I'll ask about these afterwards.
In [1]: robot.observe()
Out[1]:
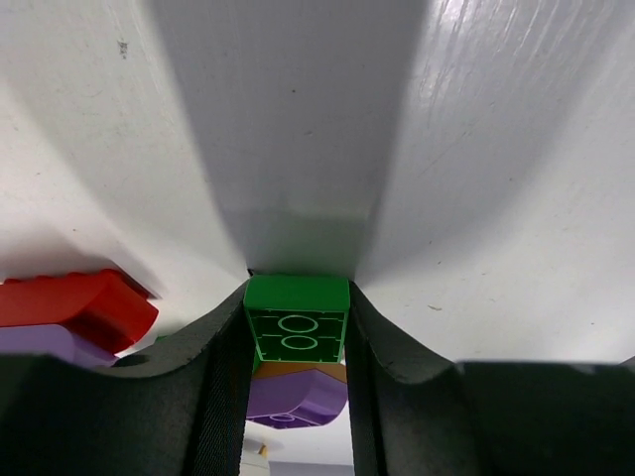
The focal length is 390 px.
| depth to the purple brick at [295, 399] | 19 centimeters. |
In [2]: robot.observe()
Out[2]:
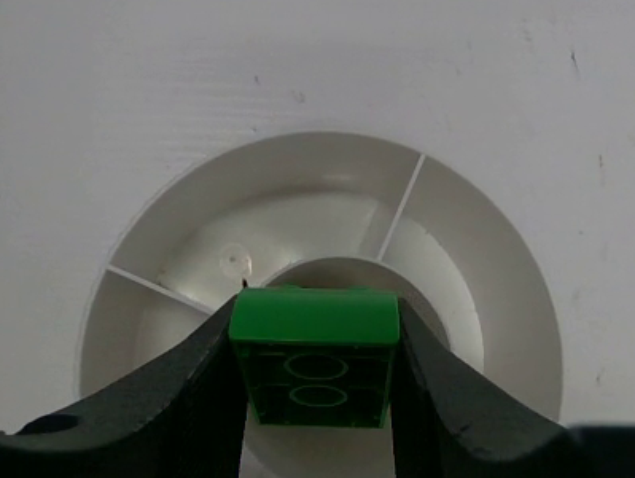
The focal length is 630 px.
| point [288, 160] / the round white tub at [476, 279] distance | 9 centimeters. |
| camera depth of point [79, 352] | 18 centimeters. |
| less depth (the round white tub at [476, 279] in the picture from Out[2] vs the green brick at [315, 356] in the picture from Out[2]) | The green brick. |
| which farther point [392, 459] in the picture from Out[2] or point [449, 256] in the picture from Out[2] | Point [449, 256] in the picture from Out[2]. |
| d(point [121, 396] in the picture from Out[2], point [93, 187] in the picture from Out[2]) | 21 centimeters. |
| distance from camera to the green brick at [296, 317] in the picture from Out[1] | 13 centimeters. |
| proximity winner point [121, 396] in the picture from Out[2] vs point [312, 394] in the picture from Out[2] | Point [121, 396] in the picture from Out[2]. |
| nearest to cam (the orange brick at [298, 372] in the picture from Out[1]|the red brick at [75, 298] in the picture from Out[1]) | The red brick. |
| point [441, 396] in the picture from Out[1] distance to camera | 4 centimeters. |
